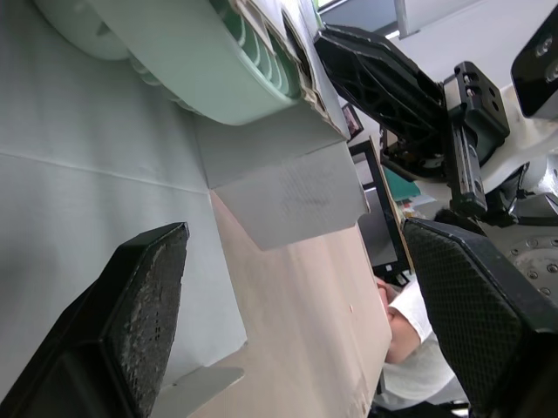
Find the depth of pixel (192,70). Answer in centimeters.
About 9.2 centimeters
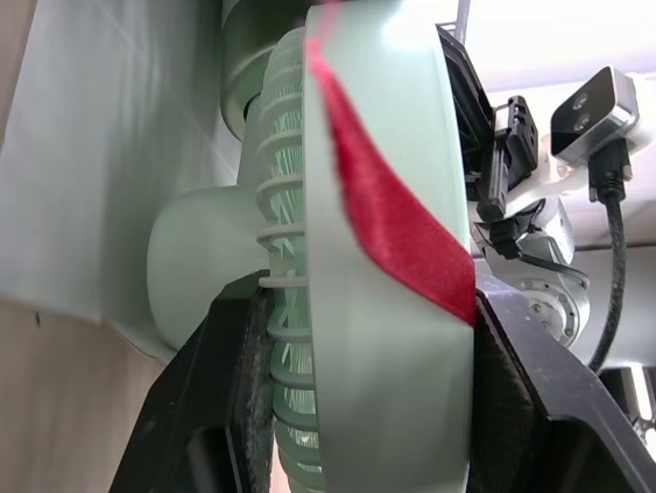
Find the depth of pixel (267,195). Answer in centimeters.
About 7.8 centimeters
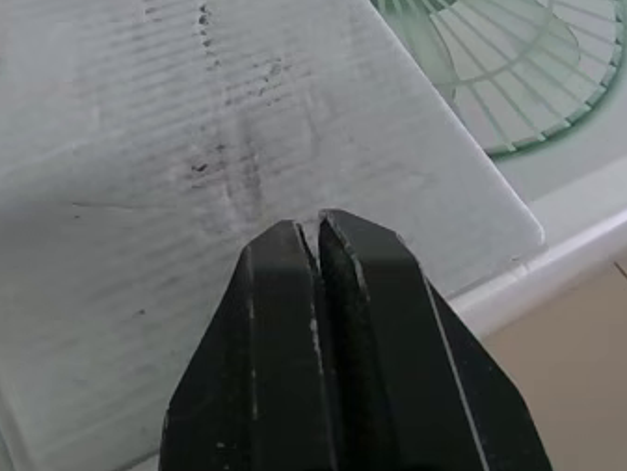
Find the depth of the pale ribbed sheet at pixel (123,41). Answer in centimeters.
About 11.7 centimeters
